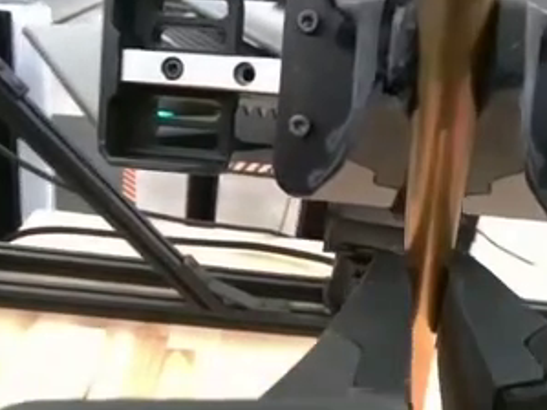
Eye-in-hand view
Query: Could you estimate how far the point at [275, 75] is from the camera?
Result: 15.6cm
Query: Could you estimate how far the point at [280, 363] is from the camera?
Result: 53.5cm
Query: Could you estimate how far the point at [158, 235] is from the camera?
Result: 53.9cm
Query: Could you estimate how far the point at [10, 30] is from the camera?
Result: 131.0cm
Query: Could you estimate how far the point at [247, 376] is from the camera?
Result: 51.7cm
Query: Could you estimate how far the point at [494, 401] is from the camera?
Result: 5.9cm
